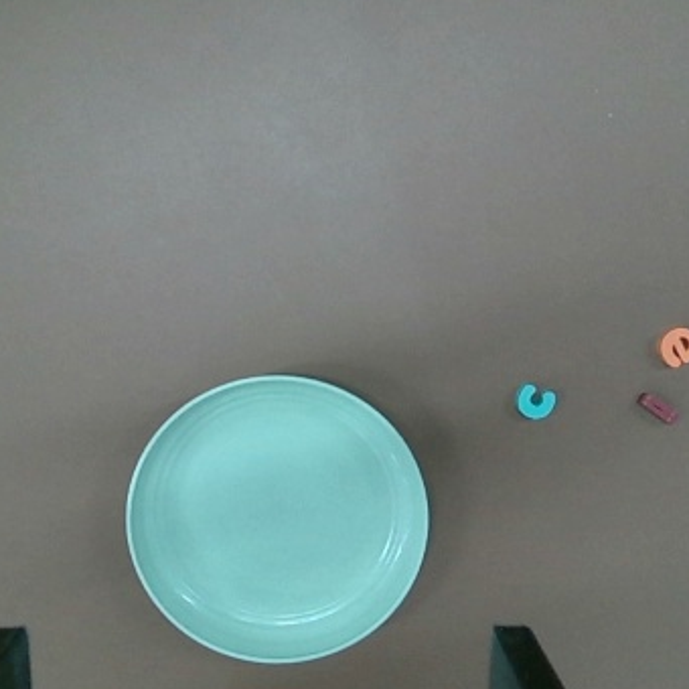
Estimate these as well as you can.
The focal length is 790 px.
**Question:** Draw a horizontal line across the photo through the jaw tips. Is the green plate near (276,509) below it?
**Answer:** no

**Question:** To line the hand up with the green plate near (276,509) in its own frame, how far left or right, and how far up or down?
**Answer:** 15 mm left, 80 mm down

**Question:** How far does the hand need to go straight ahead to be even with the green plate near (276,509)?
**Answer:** 363 mm

